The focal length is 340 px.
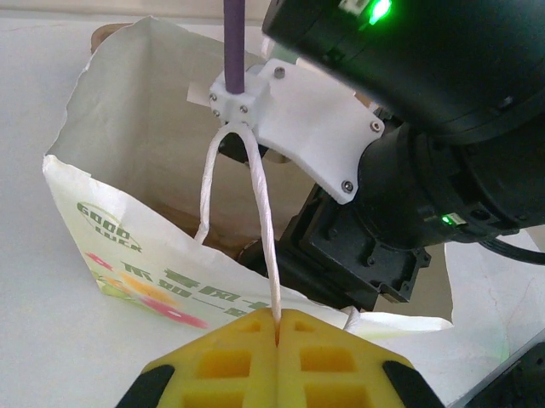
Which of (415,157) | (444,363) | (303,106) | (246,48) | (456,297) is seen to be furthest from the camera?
(246,48)

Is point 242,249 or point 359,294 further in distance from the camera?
point 242,249

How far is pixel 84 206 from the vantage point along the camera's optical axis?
146mm

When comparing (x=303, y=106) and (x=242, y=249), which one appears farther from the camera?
(x=242, y=249)

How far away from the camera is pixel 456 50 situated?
67mm

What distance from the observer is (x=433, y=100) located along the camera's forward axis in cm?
7.8

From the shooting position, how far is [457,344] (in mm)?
476

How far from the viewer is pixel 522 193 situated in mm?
101

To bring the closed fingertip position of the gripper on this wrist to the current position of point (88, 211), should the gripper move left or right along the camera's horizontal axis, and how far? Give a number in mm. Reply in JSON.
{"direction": "left", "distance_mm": 84}

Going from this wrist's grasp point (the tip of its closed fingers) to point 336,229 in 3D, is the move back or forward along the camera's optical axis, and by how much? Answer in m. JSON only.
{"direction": "forward", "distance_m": 0.057}

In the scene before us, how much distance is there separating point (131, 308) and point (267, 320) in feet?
1.052

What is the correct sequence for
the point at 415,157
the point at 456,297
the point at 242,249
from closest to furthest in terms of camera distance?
1. the point at 415,157
2. the point at 242,249
3. the point at 456,297

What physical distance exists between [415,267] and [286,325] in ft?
0.346

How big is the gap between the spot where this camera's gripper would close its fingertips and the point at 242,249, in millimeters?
297

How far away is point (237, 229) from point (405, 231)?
0.872 feet

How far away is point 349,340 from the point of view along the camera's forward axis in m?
0.073

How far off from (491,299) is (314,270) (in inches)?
20.14

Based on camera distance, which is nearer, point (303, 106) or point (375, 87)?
point (375, 87)

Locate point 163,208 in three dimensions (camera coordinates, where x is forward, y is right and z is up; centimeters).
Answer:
(37.7, -12.4, -0.6)

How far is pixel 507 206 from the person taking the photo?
107mm

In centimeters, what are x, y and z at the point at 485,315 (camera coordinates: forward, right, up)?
(51.9, 33.3, -17.6)

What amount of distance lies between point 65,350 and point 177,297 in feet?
0.626

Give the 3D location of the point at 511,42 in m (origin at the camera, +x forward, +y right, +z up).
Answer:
(0.065, 0.046, 0.031)

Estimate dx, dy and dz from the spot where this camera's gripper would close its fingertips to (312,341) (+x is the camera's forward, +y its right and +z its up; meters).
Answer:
(-0.021, 0.007, 0.005)

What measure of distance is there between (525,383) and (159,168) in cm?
55.0

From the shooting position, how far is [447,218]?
0.407 ft

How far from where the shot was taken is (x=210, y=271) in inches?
6.10
